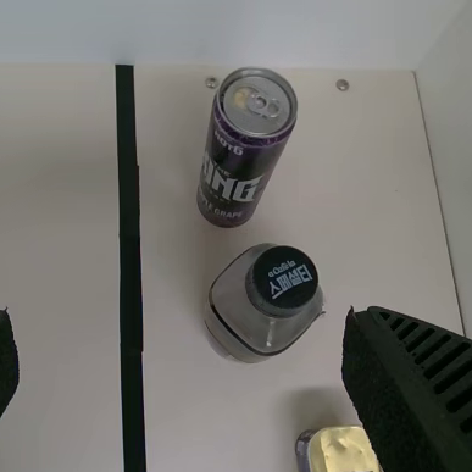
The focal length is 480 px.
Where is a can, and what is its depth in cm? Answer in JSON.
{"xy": [255, 103], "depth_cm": 31.5}
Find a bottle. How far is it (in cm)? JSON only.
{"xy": [266, 299], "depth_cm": 26.8}
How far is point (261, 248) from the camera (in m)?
0.31
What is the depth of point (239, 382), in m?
0.42
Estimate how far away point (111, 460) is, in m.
0.39
